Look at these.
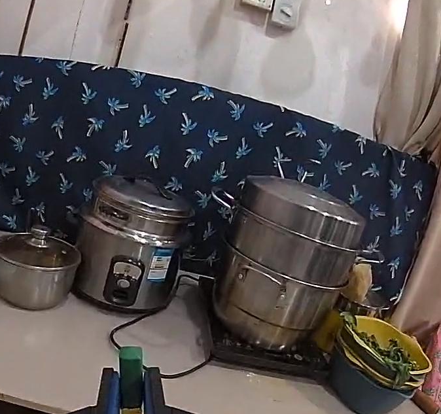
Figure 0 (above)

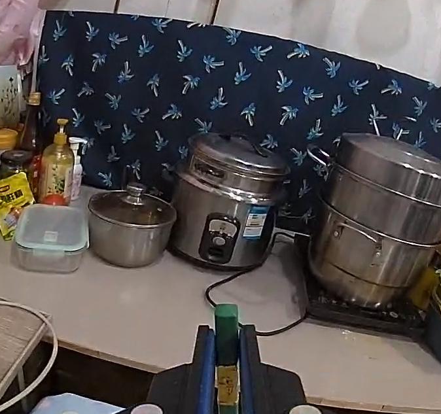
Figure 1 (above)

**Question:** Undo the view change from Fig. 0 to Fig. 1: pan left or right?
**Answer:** right

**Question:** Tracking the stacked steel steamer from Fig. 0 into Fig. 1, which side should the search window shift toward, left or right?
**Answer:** right

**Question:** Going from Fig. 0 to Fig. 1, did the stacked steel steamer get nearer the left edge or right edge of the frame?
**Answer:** right edge

